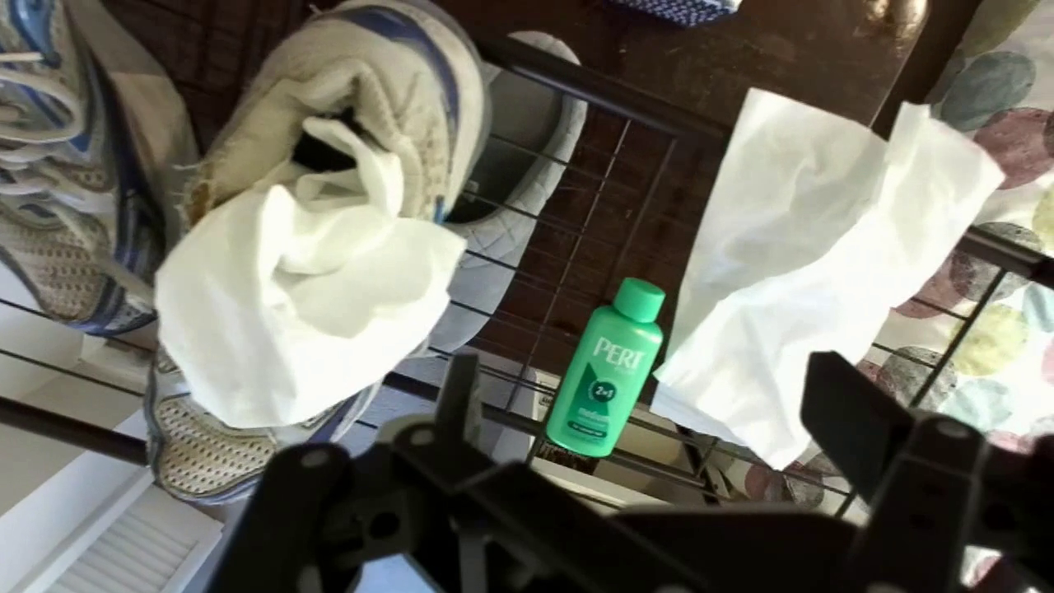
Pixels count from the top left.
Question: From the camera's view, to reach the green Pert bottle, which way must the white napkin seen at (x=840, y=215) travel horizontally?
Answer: Left

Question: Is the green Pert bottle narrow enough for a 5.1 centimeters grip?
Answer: Yes

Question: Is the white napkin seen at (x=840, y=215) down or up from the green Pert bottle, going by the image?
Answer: Up

